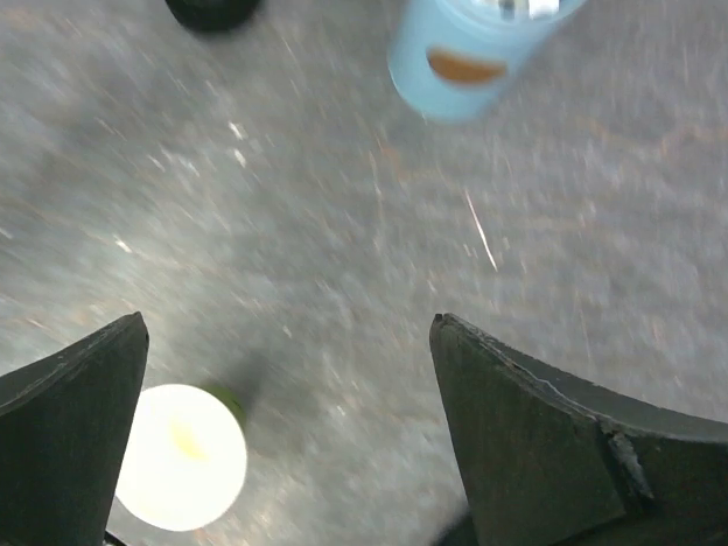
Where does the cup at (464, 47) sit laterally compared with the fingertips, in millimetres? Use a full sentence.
For the fingers to line up with the cup at (464, 47), the hand should shift 117 mm right.

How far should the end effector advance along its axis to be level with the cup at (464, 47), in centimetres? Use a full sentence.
The gripper's remaining advance to be level with the cup at (464, 47) is 24.5 cm.

